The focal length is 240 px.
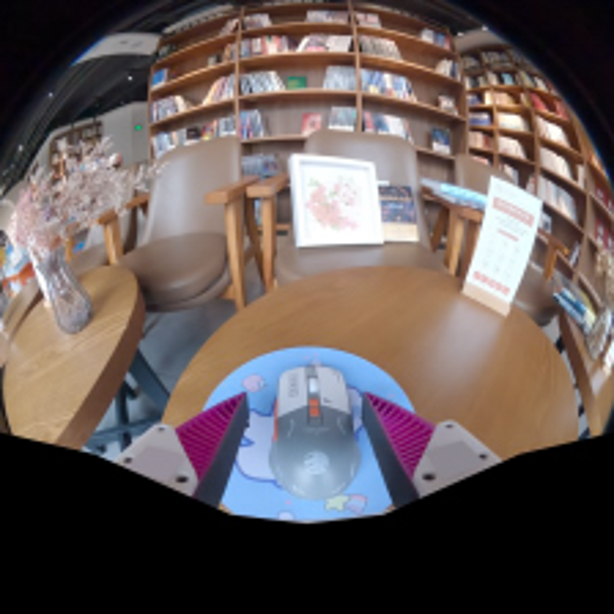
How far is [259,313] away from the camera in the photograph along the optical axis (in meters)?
0.318

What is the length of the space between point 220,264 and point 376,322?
0.541m

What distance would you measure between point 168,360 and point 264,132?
1637mm

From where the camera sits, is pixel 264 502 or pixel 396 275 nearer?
pixel 264 502

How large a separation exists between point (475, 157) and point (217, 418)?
13.055 ft

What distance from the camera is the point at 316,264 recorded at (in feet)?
1.998

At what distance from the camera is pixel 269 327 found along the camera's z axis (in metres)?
0.296

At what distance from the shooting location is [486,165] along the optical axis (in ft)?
2.319

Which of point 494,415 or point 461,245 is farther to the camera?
point 461,245

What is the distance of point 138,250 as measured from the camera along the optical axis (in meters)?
0.765

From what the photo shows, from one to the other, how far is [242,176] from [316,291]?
0.730 m

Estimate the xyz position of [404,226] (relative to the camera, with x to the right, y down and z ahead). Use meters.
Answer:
(0.339, -0.277, 0.756)

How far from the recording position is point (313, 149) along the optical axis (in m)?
0.773

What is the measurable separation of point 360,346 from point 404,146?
2.873ft

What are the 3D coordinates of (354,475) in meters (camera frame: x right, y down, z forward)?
(0.036, 0.127, 0.143)

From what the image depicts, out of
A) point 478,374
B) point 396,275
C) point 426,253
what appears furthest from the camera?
point 426,253

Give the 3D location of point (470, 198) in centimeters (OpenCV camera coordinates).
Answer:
(47.6, -31.2, 52.4)

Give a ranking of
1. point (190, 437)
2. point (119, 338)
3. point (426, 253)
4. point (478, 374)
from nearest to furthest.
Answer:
point (190, 437) → point (478, 374) → point (119, 338) → point (426, 253)

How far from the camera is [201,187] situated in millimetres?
824

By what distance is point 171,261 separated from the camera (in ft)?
2.193

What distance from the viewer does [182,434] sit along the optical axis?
92 millimetres

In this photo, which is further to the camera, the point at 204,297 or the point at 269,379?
the point at 204,297

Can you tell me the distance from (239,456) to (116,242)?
38.50 inches
